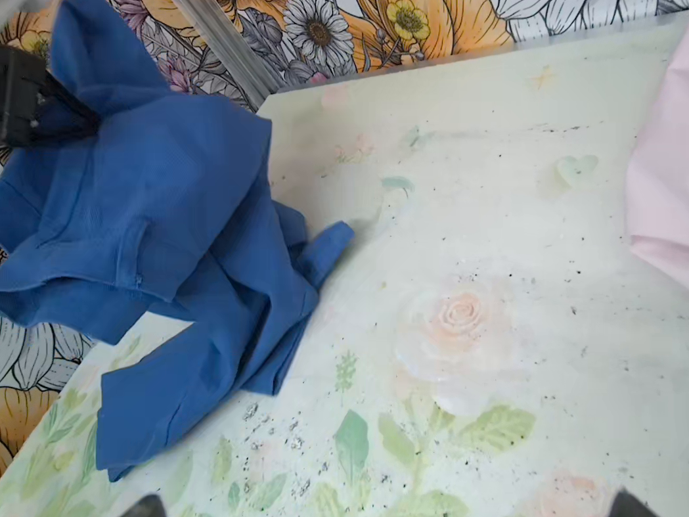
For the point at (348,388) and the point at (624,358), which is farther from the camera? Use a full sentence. Between the point at (348,388) and the point at (624,358), the more distant from the lens is the point at (348,388).
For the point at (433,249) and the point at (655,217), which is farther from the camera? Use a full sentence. Between the point at (433,249) and the point at (655,217), the more distant from the lens is the point at (433,249).
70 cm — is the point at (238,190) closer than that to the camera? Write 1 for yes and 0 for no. 1
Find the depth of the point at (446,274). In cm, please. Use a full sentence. The photo places the point at (446,274) at a depth of 38.6 cm.
